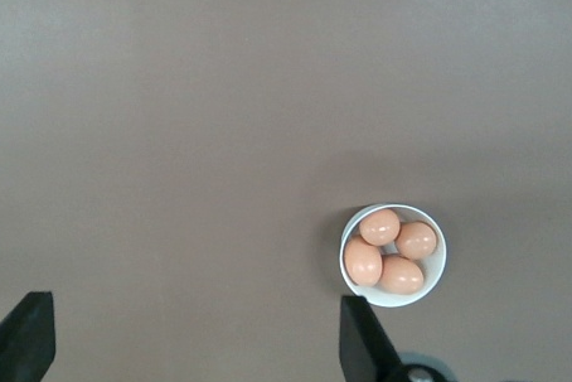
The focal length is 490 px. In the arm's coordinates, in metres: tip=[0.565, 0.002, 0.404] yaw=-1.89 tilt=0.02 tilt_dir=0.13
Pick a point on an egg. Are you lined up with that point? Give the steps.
Egg: pixel (363, 257)
Where the gripper would land: (223, 144)
Error right in the image: about 0.154 m
Error up in the image: about -0.124 m
Image right, in the arm's axes = (cos(yaw), sin(yaw)) = (cos(-1.89), sin(-1.89)) = (-0.314, -0.949)
Image up, in the arm's axes = (-sin(yaw), cos(yaw)) = (0.949, -0.314)
Move = error right * image right + error up * image up = 0.154 * (-0.314, -0.949) + (-0.124) * (0.949, -0.314) = (-0.166, -0.107) m
Goal = tip + move = (0.565, 0.002) + (-0.166, -0.107) = (0.399, -0.105) m
Distance to move = sqrt((-0.166)^2 + (-0.107)^2) = 0.197 m
Lined up (within 0.02 m)? 0.197 >= 0.02, so no
